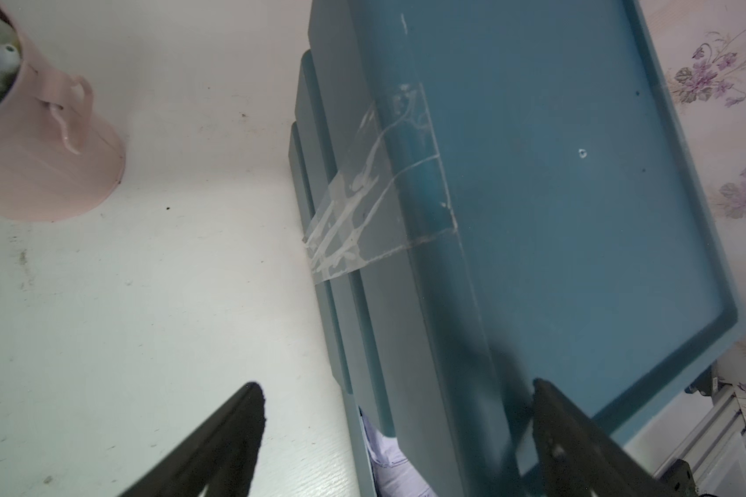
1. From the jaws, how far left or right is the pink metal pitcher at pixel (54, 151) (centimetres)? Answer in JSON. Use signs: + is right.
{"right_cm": -20.6}
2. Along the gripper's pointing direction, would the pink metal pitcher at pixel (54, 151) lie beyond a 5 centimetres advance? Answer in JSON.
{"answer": true}
